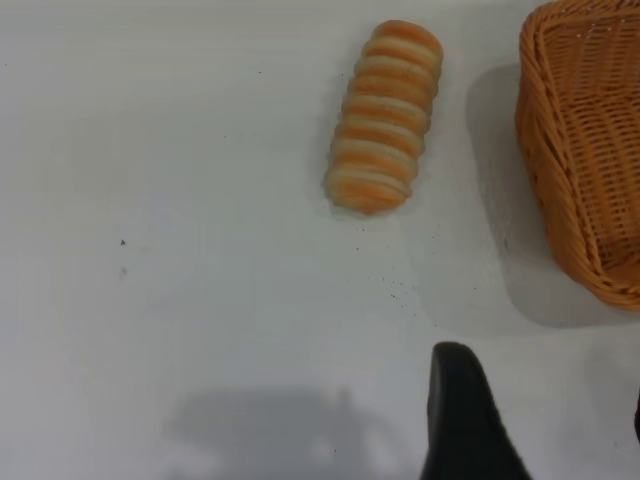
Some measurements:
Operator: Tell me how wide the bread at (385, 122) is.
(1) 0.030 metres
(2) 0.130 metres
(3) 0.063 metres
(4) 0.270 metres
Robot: (3)
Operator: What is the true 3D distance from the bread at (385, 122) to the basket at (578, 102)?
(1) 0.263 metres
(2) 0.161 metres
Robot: (2)
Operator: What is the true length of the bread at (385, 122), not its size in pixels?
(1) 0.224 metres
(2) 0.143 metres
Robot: (2)
